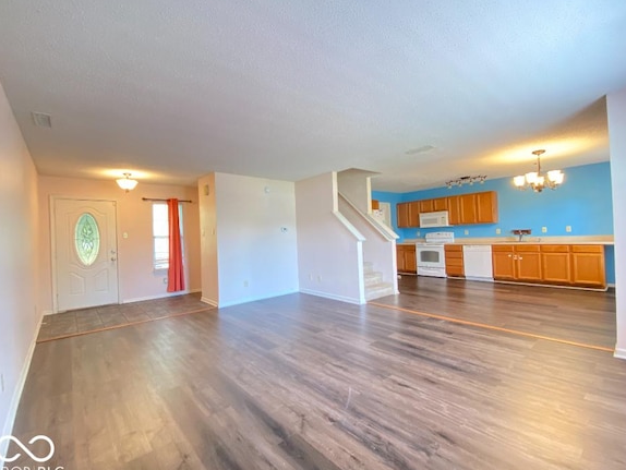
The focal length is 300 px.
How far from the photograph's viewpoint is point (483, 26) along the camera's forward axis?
5.57 ft

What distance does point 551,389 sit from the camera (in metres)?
2.19

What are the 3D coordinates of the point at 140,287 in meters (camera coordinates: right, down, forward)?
(-3.53, 1.07, 6.04)

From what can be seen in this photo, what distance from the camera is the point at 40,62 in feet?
6.22

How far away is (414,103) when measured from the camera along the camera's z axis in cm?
265

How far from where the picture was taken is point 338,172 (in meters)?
6.07

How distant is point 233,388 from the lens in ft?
7.85

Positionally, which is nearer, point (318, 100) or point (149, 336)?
point (318, 100)

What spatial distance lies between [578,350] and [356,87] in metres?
3.21

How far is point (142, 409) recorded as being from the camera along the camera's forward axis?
7.03 ft

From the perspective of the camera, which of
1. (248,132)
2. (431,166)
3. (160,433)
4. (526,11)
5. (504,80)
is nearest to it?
(526,11)

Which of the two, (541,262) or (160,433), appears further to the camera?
(541,262)

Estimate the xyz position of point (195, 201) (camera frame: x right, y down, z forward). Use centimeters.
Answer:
(-269, -78, 678)

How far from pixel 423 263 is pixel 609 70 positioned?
5.93 metres

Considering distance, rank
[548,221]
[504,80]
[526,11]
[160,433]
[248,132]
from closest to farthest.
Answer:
1. [526,11]
2. [160,433]
3. [504,80]
4. [248,132]
5. [548,221]

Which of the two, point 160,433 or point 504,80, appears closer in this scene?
point 160,433

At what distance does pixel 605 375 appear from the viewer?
2.34m

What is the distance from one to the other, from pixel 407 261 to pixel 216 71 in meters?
7.21

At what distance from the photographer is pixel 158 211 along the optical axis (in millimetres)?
6320

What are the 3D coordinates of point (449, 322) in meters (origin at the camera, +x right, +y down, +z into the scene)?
(1.79, 1.14, 3.86)

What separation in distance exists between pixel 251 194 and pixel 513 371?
469cm

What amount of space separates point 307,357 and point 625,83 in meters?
3.65

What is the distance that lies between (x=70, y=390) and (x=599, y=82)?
16.4 feet
